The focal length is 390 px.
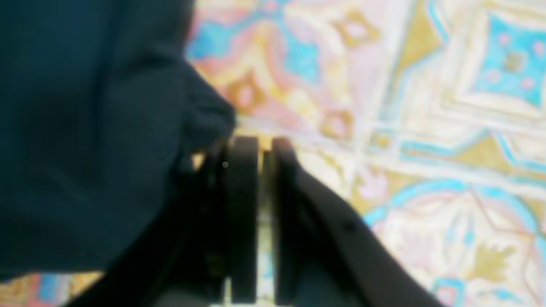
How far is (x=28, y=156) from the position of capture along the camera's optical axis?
0.122 metres

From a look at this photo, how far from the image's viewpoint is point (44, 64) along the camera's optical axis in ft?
0.399

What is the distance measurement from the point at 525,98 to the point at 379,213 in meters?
0.068

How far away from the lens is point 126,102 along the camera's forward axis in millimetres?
124

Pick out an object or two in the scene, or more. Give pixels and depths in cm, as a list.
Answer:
- table cloth [512,111]: 14.9 cm

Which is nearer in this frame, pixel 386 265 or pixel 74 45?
pixel 386 265

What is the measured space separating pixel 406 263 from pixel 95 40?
0.132m

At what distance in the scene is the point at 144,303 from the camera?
60 mm

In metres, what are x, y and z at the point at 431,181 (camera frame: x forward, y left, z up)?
(0.145, -0.058, -0.011)

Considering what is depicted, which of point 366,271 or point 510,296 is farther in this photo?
point 510,296

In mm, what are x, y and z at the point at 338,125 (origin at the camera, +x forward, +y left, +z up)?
(141, -23, 9)

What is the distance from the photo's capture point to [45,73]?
0.122 metres

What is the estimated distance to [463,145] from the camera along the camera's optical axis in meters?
0.147

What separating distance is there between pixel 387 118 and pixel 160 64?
0.264ft

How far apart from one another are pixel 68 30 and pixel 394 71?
0.110 m

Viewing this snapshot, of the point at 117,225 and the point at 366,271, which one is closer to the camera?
the point at 366,271

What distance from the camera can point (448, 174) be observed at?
5.75 inches

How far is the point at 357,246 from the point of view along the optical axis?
0.075 metres
